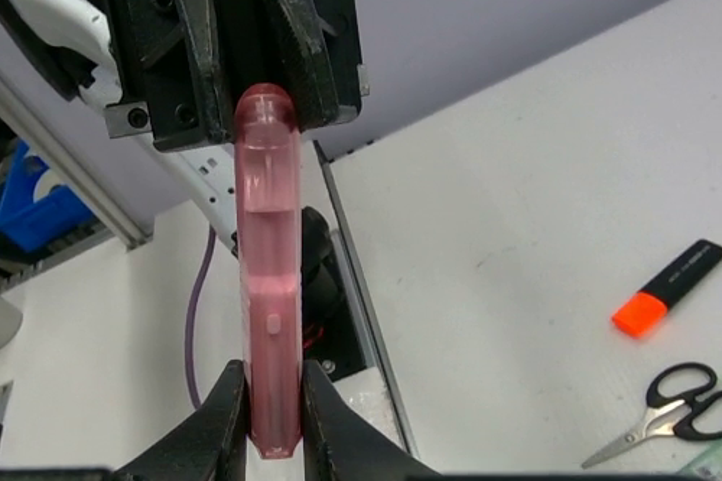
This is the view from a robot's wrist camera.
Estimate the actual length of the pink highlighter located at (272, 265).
7.9 cm
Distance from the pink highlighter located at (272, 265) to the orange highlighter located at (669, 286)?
46.2 cm
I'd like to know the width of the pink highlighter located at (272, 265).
1.2 cm
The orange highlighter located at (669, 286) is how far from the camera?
45.1 cm
